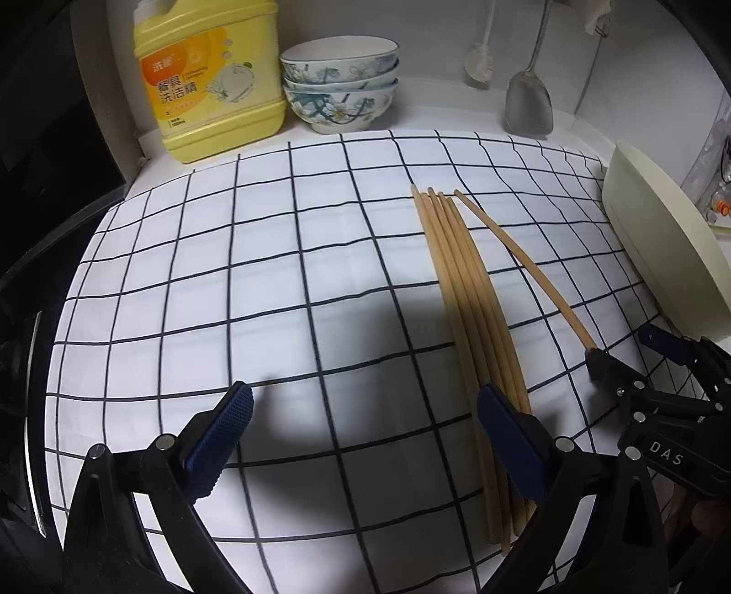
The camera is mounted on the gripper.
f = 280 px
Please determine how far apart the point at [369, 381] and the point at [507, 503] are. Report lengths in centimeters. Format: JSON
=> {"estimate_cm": 9.6}
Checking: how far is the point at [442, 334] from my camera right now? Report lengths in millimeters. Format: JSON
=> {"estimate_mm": 145}
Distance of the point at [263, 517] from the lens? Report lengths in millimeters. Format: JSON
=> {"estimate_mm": 94}
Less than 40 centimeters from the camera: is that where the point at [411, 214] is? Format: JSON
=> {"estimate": true}
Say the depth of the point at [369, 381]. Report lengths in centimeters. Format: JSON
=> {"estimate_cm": 13.1}
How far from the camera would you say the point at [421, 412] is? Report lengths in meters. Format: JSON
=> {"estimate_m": 0.124}
